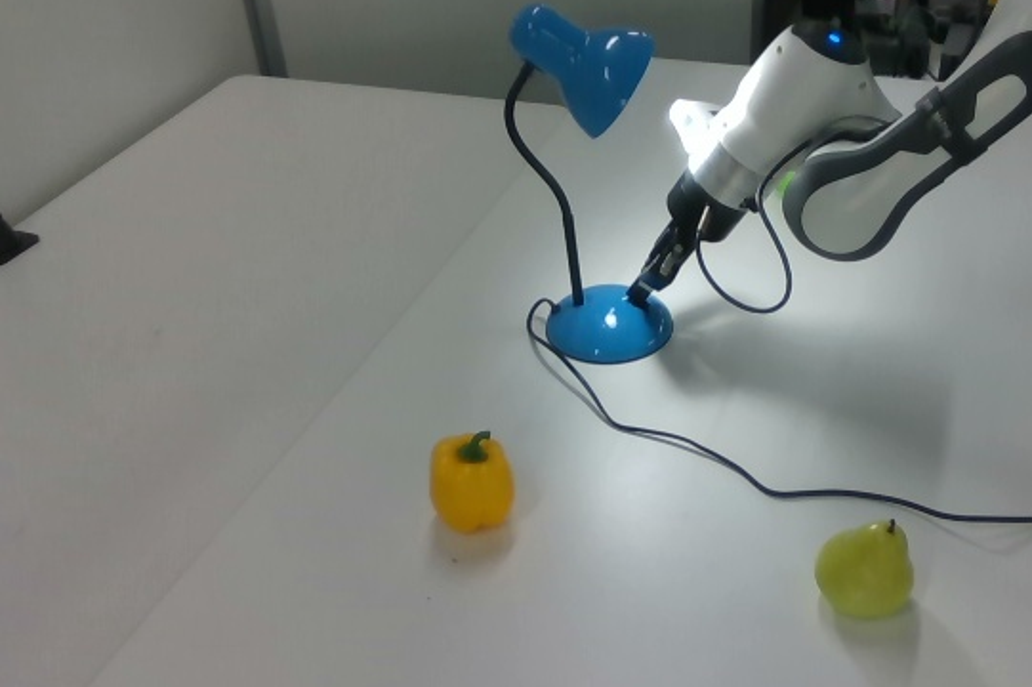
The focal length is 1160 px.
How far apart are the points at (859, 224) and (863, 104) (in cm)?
12.7
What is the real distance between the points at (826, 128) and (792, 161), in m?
0.048
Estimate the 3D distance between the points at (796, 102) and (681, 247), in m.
0.200
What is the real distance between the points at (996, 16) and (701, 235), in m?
0.345
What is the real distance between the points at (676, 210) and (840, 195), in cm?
21.3
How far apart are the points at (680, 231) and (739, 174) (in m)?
0.096
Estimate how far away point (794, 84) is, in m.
1.016
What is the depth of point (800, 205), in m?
0.997
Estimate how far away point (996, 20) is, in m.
0.919
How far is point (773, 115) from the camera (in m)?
1.036
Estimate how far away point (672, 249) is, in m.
1.162
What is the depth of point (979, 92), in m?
0.914
